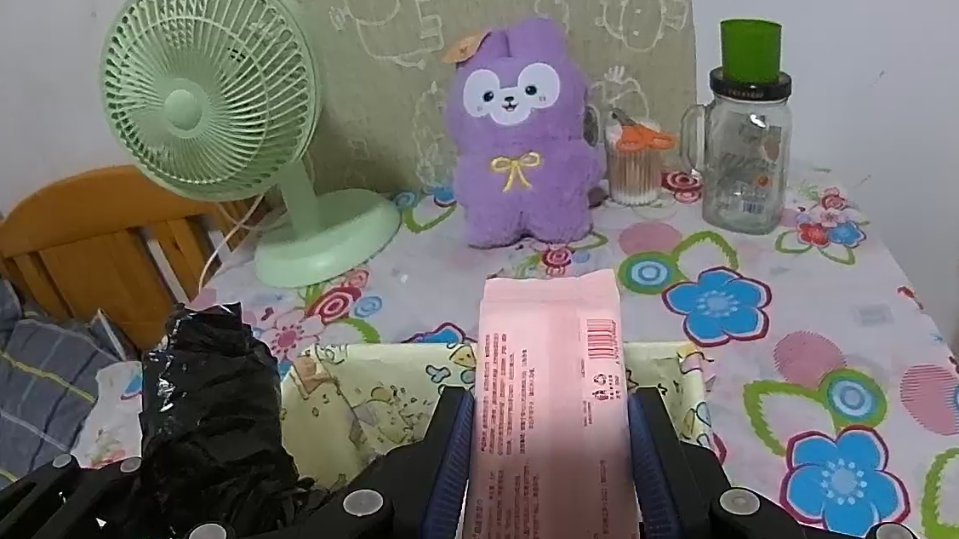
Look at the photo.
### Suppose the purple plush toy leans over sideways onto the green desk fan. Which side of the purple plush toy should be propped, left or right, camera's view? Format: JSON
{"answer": "left"}

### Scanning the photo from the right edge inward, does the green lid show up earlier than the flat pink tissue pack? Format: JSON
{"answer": "yes"}

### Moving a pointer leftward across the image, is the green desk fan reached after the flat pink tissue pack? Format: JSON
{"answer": "yes"}

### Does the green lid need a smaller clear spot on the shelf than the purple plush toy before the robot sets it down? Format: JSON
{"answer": "yes"}

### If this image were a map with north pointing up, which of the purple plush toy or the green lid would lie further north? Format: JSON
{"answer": "the green lid"}

